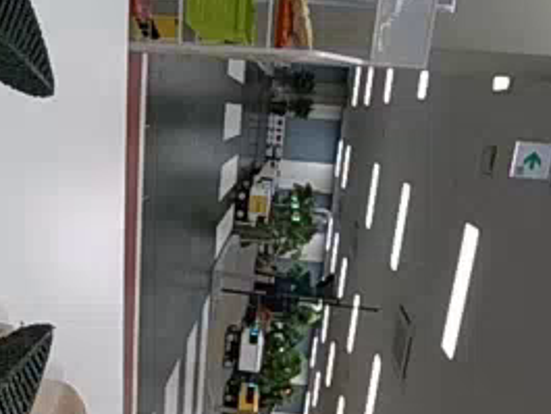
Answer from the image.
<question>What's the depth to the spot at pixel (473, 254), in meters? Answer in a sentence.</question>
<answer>The spot at pixel (473, 254) is at a depth of 4.06 metres.</answer>
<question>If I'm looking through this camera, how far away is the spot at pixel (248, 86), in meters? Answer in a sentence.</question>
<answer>The range from the camera to the spot at pixel (248, 86) is 9.05 metres.</answer>
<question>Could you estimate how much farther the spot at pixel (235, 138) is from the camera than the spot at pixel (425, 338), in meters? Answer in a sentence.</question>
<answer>In this image, the spot at pixel (235, 138) is behind the spot at pixel (425, 338) by roughly 2.93 metres.</answer>
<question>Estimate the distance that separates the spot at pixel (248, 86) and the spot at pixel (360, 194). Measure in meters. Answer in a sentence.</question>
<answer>The actual distance between the spot at pixel (248, 86) and the spot at pixel (360, 194) is close to 3.30 metres.</answer>
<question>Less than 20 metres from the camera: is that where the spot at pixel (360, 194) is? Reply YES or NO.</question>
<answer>YES</answer>
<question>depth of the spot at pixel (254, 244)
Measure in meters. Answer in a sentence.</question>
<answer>The spot at pixel (254, 244) appears at a camera distance of 9.77 metres.</answer>
